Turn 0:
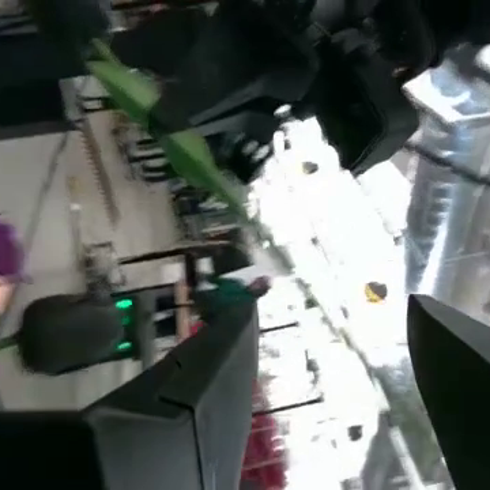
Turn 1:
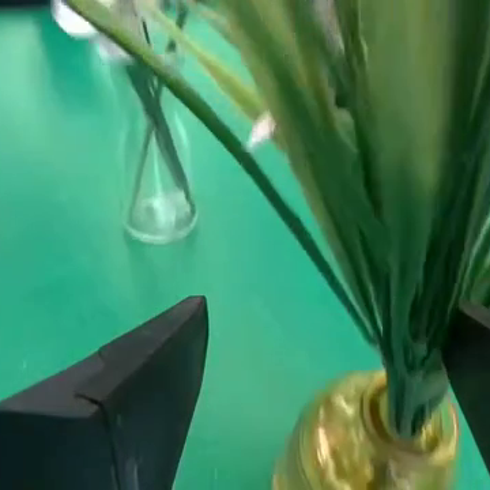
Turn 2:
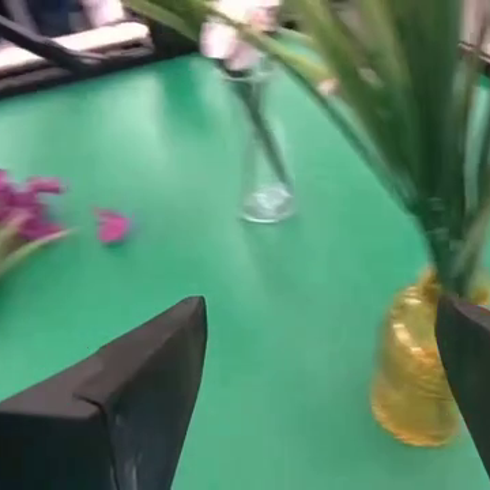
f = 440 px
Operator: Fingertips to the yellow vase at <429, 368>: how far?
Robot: 13.7 cm
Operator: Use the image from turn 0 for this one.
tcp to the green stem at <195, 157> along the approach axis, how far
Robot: 11.9 cm
